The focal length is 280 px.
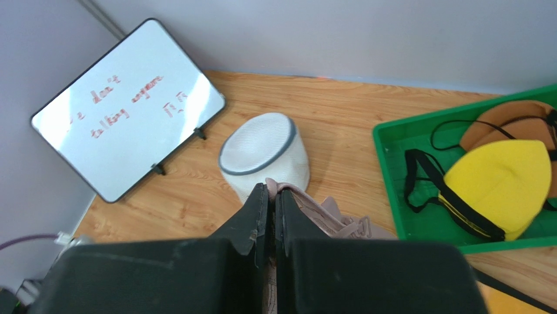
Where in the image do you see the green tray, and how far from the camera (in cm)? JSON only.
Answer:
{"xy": [392, 141], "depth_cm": 56.1}

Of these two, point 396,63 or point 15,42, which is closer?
point 396,63

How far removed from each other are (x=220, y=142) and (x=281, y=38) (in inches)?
11.60

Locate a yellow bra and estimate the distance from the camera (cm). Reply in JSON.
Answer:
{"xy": [504, 183], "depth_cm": 43.4}

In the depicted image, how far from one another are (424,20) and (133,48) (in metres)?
0.662

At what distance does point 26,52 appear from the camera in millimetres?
668

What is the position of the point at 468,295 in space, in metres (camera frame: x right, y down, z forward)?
(0.021, 0.015, 0.030)

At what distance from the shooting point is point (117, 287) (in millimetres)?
31

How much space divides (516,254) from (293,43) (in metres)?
0.567

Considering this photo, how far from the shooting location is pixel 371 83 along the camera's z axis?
0.652m

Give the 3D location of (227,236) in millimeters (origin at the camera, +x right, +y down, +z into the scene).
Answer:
(-13, 22, 78)

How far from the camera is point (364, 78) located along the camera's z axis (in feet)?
2.147

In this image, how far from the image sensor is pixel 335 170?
1.942 feet

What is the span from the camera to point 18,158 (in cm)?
68.2

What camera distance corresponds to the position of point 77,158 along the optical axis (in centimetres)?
71.5

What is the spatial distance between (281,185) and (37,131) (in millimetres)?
829

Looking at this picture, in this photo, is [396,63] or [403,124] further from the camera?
[396,63]

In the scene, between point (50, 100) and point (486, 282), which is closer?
point (486, 282)

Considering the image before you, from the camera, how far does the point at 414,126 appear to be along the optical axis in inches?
20.81
